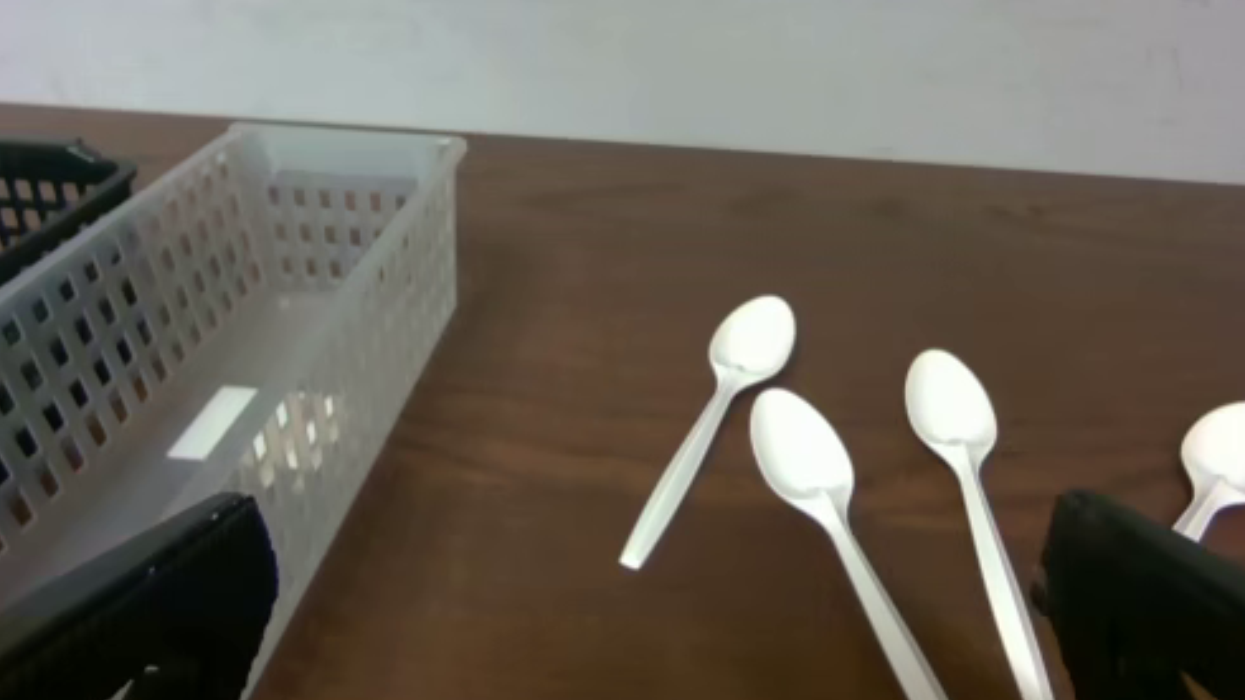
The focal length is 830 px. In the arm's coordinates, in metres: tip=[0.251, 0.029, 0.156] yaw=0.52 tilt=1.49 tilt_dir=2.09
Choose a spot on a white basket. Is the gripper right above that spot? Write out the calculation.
White basket: pixel (252, 298)
Where the gripper would land: below the image
Gap right in the image ≈ -0.200 m
Gap up in the image ≈ 0.285 m
Image right, in the arm's axes = (cos(yaw), sin(yaw)) = (cos(0.52), sin(0.52)) = (0.868, 0.497)
Image up, in the arm's axes = (-sin(yaw), cos(yaw)) = (-0.497, 0.868)
Move = gap right × image right + gap up × image up = -0.200 × (0.868, 0.497) + 0.285 × (-0.497, 0.868) = (-0.315, 0.148) m
Target = tip + move = (0.251, 0.029) + (-0.315, 0.148) = (-0.064, 0.177) m
Distance to move = √((-0.315)² + 0.148²) = 0.348 m
Lined up (within 0.02 m)? 0.348 ≥ 0.02, so no
